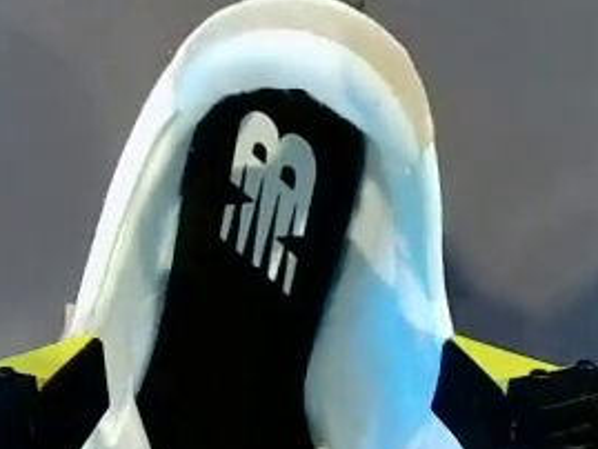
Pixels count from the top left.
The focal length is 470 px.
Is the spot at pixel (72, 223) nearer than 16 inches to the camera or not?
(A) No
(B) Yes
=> B
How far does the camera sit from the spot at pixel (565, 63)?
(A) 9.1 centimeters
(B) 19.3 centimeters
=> B
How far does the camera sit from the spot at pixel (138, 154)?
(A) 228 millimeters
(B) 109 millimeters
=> B
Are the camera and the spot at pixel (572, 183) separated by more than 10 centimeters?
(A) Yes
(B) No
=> A
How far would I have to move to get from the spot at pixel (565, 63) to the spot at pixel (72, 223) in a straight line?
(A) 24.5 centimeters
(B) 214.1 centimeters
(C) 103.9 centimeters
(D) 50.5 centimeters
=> A
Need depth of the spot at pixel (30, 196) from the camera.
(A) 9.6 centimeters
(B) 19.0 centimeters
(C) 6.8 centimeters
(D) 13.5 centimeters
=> B
